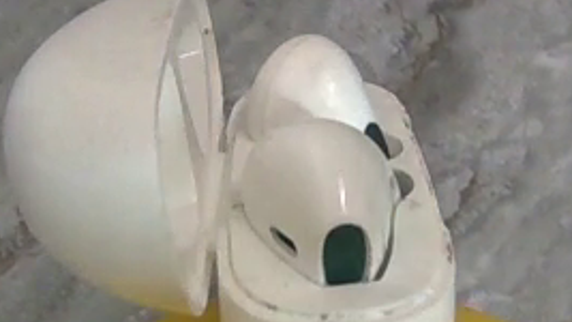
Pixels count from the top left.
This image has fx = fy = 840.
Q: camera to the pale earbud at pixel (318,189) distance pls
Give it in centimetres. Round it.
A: 7 centimetres or so.
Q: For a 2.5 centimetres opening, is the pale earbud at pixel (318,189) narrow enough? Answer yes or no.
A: yes
